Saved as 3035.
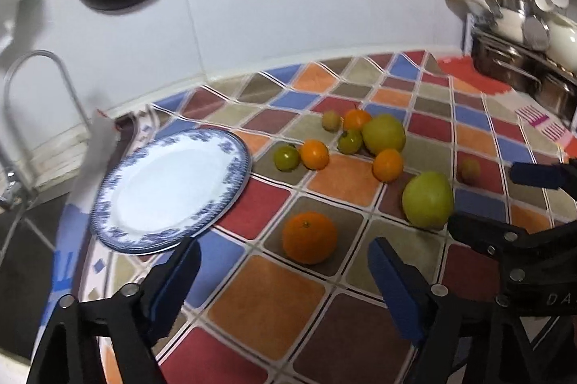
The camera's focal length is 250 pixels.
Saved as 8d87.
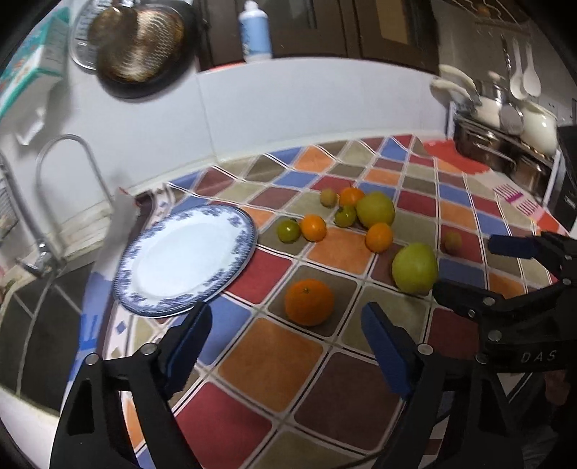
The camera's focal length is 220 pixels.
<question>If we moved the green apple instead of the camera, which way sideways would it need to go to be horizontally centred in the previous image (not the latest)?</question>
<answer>Left</answer>
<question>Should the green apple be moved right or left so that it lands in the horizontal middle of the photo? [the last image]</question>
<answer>Left</answer>
